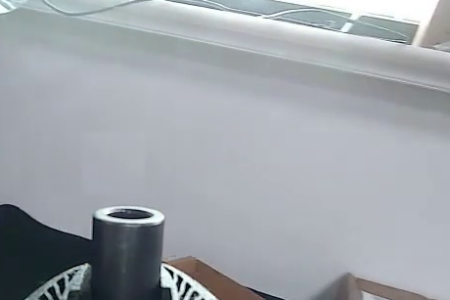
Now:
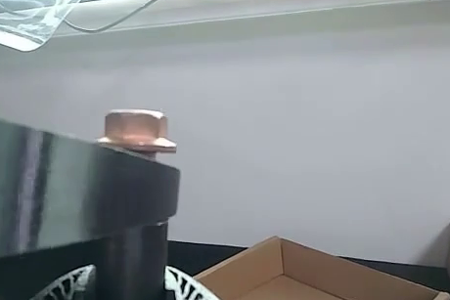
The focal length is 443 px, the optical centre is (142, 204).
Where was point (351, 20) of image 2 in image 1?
[304, 75]
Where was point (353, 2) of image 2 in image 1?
[310, 60]
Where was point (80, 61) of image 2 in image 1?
[44, 38]
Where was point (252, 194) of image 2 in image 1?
[180, 211]
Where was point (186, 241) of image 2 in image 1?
hidden
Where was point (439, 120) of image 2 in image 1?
[355, 184]
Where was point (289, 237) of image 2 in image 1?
[203, 260]
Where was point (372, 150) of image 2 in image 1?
[293, 197]
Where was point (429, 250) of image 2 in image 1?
[320, 296]
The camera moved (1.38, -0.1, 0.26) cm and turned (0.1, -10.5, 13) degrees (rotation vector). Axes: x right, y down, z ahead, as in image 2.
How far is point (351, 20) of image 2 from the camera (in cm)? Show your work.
In image 1: (304, 75)
Lens distortion: small
Without the rotation = (304, 75) rotated by (-0.1, 10.5, -13) degrees = (365, 20)
Disparity in x = 365 - 351 = 14 px
Pixels from centre = 365 - 142 = 223 px
Depth = (focal length · move right - pixels from centre · move ahead) / disparity = (443 · 1.38 - 223 · 0.26) / 14 = (611.34 - 57.98) / 14 = 553.36 / 14 = 39.5 cm
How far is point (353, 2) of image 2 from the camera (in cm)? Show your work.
In image 1: (310, 60)
Lens distortion: small
Without the rotation = (310, 60) rotated by (-0.1, 10.5, -13) degrees = (368, 2)
Disparity in x = 368 - 353 = 15 px
Pixels from centre = 368 - 142 = 226 px
Depth = (focal length · move right - pixels from centre · move ahead) / disparity = (443 · 1.38 - 226 · 0.26) / 15 = (611.34 - 58.76) / 15 = 552.58 / 15 = 36.8 cm
